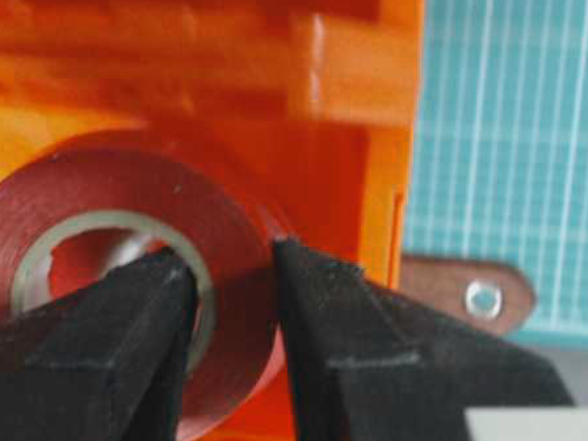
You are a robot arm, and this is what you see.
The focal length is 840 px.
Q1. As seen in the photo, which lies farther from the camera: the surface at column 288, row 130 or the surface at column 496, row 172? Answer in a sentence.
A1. Depth comparison of the surface at column 288, row 130 and the surface at column 496, row 172: the farther is the surface at column 496, row 172.

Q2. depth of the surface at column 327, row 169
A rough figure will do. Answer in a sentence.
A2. The surface at column 327, row 169 has a depth from the camera of 22 cm.

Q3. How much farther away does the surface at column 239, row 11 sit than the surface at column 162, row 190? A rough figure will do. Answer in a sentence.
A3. The surface at column 239, row 11 is farther from the camera than the surface at column 162, row 190 by 10 cm.

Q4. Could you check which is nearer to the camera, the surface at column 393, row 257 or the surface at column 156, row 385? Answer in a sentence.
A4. Looking at the surface at column 393, row 257 and the surface at column 156, row 385, the camera sits closer to the surface at column 156, row 385.

